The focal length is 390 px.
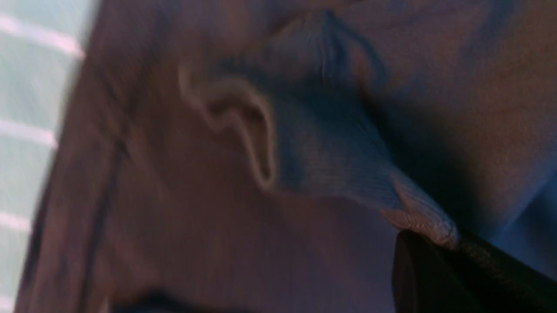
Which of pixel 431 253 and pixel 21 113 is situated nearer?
pixel 431 253

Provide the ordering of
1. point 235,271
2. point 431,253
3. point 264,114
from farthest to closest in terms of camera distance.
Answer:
point 235,271
point 264,114
point 431,253

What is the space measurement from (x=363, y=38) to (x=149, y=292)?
0.135 metres

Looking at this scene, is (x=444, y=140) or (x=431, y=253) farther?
(x=444, y=140)

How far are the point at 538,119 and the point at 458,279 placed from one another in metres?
0.088

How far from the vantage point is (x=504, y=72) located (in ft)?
0.483

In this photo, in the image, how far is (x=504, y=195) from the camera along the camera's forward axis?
14.7 centimetres

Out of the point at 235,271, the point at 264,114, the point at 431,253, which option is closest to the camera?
the point at 431,253

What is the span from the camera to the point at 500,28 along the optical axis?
0.146m

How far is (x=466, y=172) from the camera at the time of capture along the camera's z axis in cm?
14.8

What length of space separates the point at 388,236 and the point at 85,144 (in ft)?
0.422

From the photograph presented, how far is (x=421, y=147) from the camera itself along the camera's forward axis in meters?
0.151

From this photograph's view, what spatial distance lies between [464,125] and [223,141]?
93 millimetres

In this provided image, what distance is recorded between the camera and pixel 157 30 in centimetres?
15.0

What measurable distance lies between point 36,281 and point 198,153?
0.087 m

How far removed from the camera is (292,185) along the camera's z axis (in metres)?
0.145

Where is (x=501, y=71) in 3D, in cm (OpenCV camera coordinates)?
(8.3, -3.4, 14.7)

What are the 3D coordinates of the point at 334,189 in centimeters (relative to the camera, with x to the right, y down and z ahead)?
(1.9, 1.0, 13.9)

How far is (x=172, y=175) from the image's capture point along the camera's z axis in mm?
159

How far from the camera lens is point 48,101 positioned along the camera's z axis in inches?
5.98

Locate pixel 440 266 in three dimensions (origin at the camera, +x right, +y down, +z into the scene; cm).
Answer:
(3.8, 2.5, 9.4)
